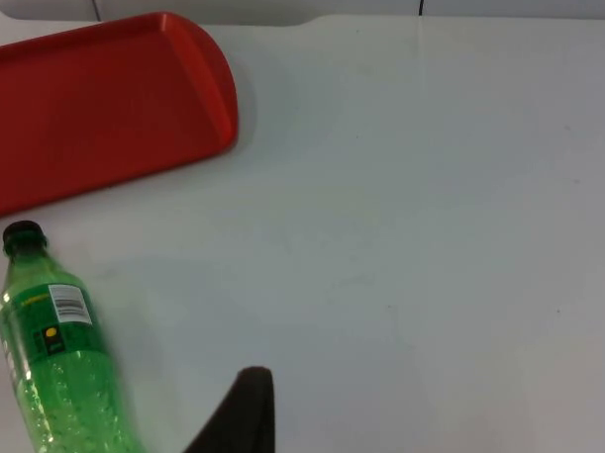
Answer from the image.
which one closer to camera, the green bottle seen at column 57, row 374 or point column 442, row 119?
green bottle seen at column 57, row 374
How far from the camera would you say the red tray seen at column 93, row 107 is? Report lengths in cm. Digits only.
62.6
Quick check: how far is point column 118, row 286 from the red tray seen at column 93, row 107? Report lengths in cm. Digits only.
23.4
Determine whether point column 89, row 175 is located at a distance greater than 100 cm from the camera. (yes/no)
no
please estimate depth for the white bench seen at column 420, row 235
Report lengths in cm. Digits only.
51.1
Does point column 118, row 286 lie beyond 82 cm of the camera? (yes/no)
no
